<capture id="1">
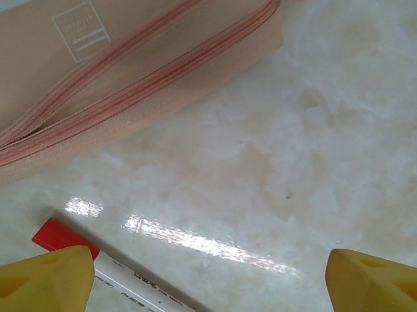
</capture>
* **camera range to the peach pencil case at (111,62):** 14.3 cm
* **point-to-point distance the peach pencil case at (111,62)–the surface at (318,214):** 17.2 cm
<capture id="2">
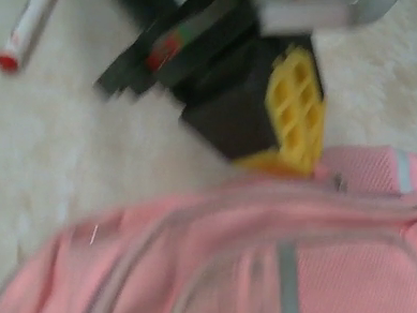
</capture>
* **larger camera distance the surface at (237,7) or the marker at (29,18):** the marker at (29,18)
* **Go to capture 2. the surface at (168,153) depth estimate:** 33.7 cm
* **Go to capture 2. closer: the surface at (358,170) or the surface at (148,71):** the surface at (148,71)
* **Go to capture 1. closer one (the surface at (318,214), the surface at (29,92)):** the surface at (29,92)
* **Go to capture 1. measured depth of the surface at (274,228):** 20.6 cm
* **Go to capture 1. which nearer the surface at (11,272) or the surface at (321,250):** the surface at (11,272)
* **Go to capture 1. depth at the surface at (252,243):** 20.5 cm
